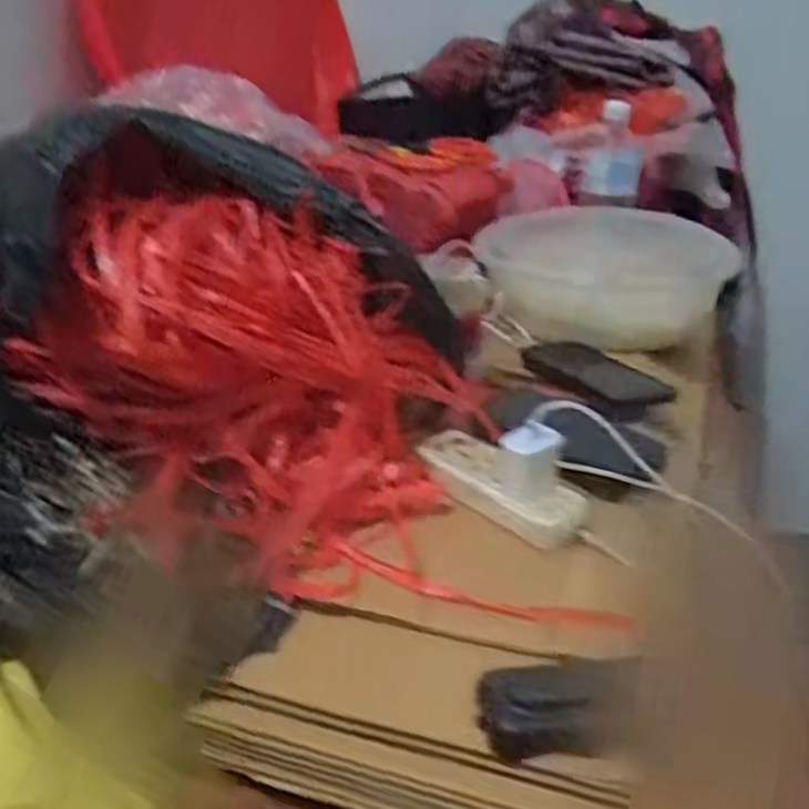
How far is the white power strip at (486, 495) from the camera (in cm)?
61.0
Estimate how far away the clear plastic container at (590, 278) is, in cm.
93.3
